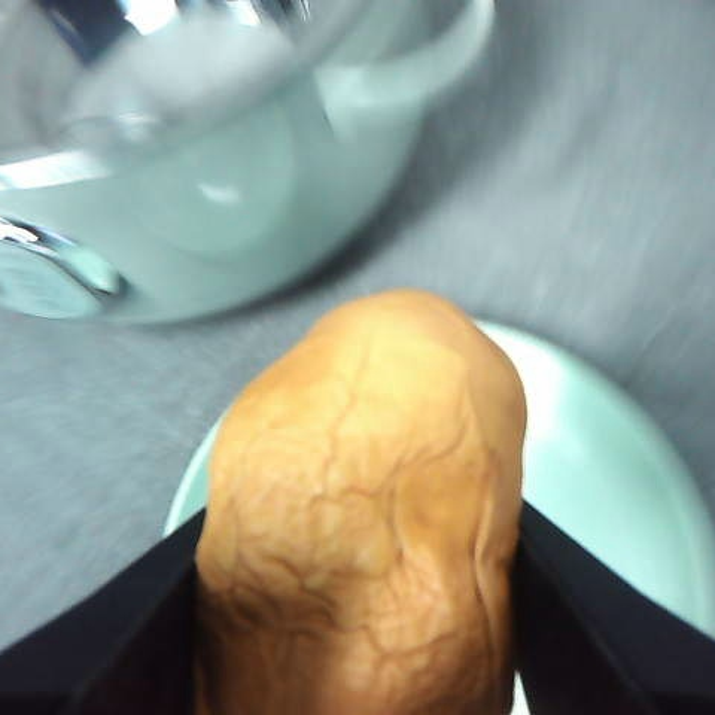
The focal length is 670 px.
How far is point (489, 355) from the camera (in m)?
0.11
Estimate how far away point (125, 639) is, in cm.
7.7
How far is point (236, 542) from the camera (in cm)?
9.1
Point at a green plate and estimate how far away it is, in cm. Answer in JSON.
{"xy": [605, 475], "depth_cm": 26.6}
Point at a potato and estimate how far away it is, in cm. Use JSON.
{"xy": [361, 536], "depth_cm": 8.6}
